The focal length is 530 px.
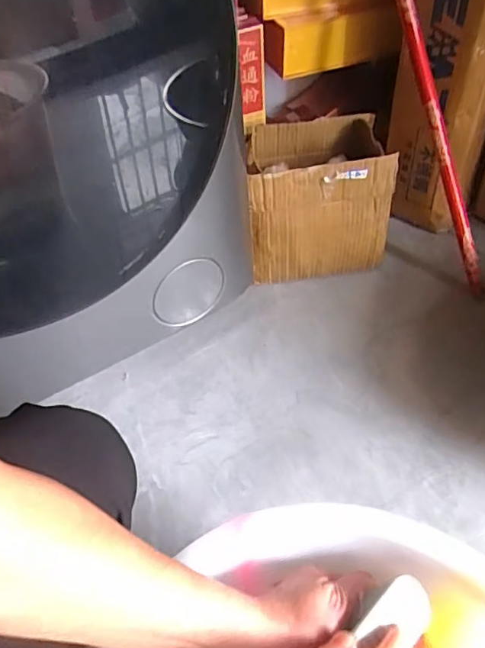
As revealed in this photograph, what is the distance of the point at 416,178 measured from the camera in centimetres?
87.5

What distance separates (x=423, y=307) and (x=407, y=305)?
0.080 ft

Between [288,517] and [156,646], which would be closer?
[156,646]

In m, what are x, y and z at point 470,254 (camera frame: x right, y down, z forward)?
(0.349, -0.106, 0.806)

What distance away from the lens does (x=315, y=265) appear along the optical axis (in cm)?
86.3

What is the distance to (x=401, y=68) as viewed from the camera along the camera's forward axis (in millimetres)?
785

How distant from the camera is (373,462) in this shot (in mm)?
683

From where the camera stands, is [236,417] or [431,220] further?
[431,220]

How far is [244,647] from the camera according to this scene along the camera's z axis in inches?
12.67

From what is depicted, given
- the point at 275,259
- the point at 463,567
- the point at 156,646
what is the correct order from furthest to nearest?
the point at 275,259 > the point at 463,567 > the point at 156,646

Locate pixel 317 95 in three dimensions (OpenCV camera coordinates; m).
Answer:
(0.139, -0.423, 0.973)

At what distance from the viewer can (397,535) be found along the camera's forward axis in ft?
1.22

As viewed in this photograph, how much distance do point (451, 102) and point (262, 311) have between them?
416mm

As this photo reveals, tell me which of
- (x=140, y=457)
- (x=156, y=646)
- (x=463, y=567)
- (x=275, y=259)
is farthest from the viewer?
(x=275, y=259)

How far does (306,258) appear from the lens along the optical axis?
0.85 m

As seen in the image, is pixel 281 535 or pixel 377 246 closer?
pixel 281 535

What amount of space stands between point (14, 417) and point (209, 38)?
0.80 meters

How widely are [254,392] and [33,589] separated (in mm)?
504

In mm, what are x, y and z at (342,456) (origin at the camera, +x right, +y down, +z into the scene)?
(131, 173, 692)

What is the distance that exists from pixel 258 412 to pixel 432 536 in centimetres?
39.4

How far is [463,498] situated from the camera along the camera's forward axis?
25.33 inches

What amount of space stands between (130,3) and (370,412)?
3.139ft

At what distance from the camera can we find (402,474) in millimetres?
671
